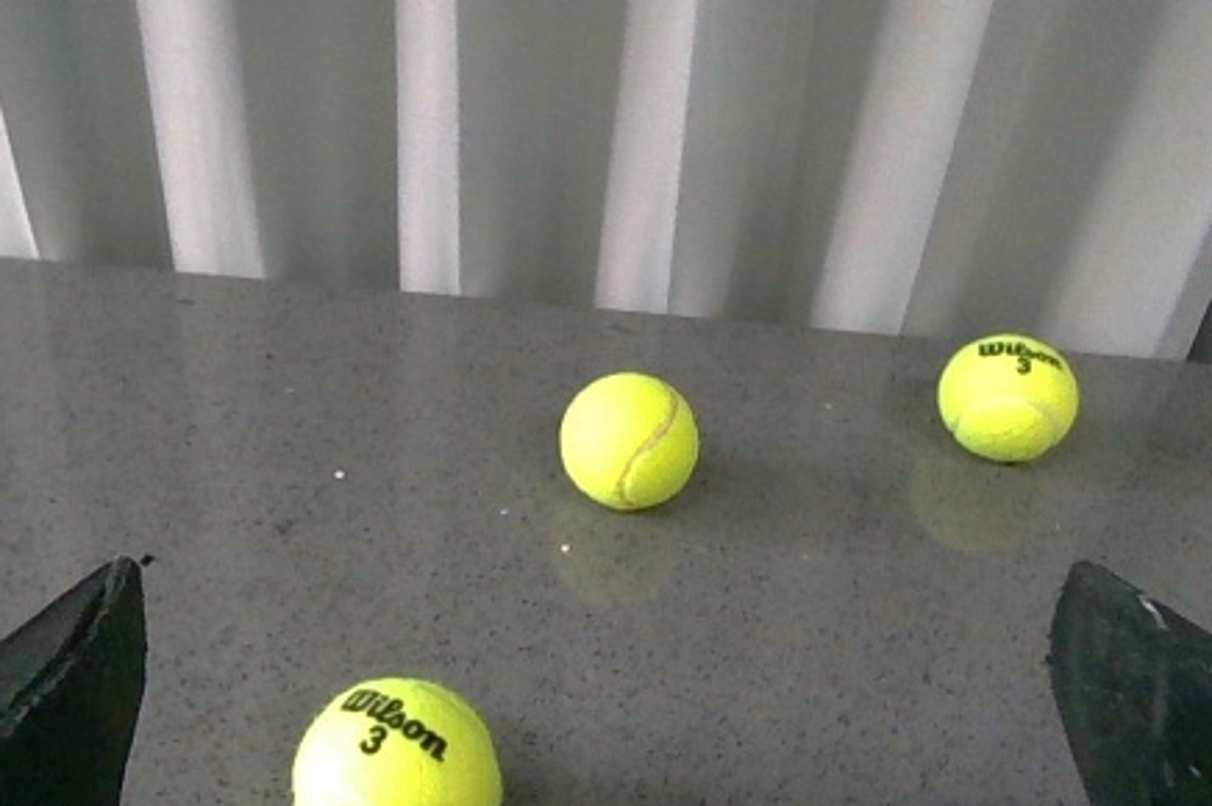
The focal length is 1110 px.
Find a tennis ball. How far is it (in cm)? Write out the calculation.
Pixel: (393, 774)
Edge pixels: (293, 786), (501, 786)
Size in the image = 501 - 293 = 208 px
Physical size: about 6.7 cm
Distance from the camera = focal length * physical size / size in the image = 1110 * 6.7 / 208 = 35.8 cm
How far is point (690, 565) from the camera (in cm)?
51.6
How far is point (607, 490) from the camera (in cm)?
53.3
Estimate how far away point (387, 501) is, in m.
0.548
